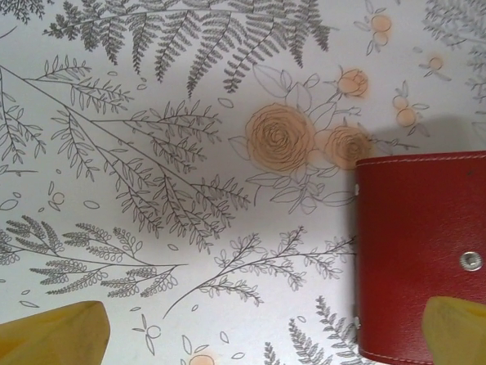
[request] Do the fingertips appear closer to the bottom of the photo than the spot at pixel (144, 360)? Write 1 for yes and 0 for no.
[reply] 0
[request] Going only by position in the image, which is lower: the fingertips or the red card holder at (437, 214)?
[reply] The fingertips
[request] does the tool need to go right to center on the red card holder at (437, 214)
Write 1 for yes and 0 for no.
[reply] 1
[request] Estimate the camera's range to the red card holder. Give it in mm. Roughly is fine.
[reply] Approx. 154 millimeters
